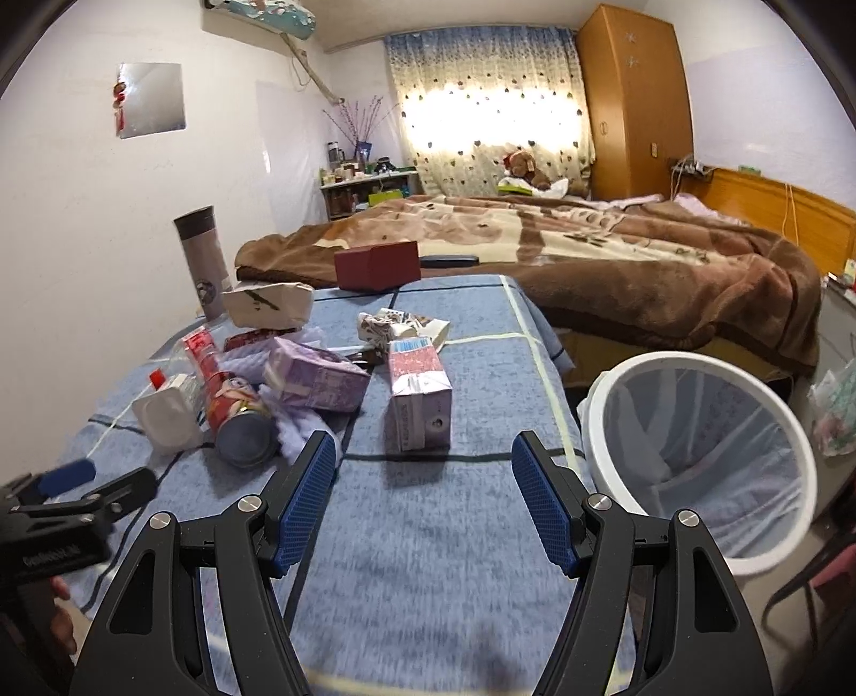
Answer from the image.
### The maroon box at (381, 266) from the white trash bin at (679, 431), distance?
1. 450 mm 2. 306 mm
1. 450 mm

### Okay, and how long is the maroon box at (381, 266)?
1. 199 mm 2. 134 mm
2. 134 mm

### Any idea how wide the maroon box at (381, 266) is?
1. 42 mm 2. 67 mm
2. 67 mm

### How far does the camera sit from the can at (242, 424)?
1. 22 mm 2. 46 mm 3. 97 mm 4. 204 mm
4. 204 mm

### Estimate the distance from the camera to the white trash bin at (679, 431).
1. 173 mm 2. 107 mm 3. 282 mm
3. 282 mm

